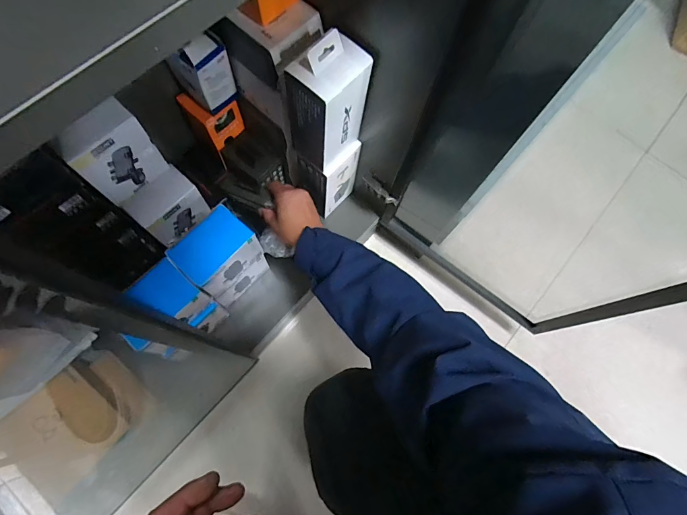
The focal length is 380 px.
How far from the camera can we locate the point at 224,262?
1.938 ft

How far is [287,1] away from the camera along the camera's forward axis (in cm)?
48.4

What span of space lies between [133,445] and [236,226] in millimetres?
505

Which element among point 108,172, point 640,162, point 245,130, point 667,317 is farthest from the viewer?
point 640,162

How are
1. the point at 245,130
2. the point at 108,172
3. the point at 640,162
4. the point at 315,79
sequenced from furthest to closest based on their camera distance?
1. the point at 640,162
2. the point at 245,130
3. the point at 108,172
4. the point at 315,79

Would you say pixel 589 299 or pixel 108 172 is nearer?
pixel 108 172

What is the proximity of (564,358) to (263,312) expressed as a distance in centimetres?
65.8

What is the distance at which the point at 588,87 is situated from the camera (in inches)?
43.16

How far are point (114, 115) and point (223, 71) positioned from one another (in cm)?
16.9

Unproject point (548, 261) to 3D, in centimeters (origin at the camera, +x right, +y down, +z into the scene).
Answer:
(49.6, 0.9, 91.3)

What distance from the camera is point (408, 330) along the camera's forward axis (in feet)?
1.341

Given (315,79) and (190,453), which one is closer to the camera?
(315,79)

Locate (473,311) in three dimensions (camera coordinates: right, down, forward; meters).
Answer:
(0.299, 0.125, 0.868)

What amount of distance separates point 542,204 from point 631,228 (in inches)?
9.24

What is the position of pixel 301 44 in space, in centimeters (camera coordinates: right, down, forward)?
(-5.6, -28.0, 49.6)

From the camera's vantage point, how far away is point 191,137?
28.58 inches

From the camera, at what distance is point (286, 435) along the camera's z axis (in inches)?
29.47

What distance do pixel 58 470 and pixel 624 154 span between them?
1.456m

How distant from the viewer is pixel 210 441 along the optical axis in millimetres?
731

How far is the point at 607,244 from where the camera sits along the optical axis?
92.4cm

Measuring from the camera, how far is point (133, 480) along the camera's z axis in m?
0.736

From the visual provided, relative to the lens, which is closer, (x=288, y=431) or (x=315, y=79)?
(x=315, y=79)

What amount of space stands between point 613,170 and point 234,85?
962mm
